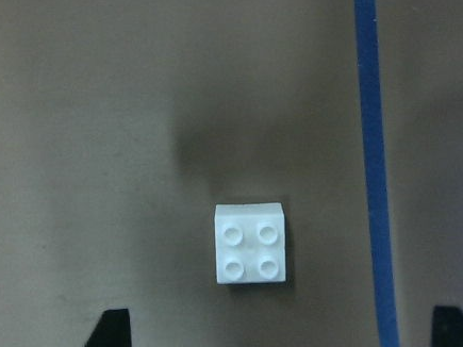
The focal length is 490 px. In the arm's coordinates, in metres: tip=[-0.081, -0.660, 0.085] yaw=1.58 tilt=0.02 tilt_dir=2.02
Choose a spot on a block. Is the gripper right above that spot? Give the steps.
Block: at (251, 243)
Where the gripper would land: (270, 246)
Error right in the image: about -0.009 m
Error up in the image: about 0.001 m
Image right, in the arm's axes = (cos(yaw), sin(yaw)) = (cos(1.58), sin(1.58)) = (-0.009, 1.000)
Image up, in the arm's axes = (-sin(yaw), cos(yaw)) = (-1.000, -0.009)
Move = error right * image right + error up * image up = -0.009 * (-0.009, 1.000) + 0.001 * (-1.000, -0.009) = (-0.001, -0.009) m
Target = tip + move = (-0.081, -0.660) + (-0.001, -0.009) = (-0.082, -0.669) m
Distance to move = sqrt((-0.001)^2 + (-0.009)^2) = 0.009 m
Lined up (within 0.02 m)? 0.009 < 0.02, so yes
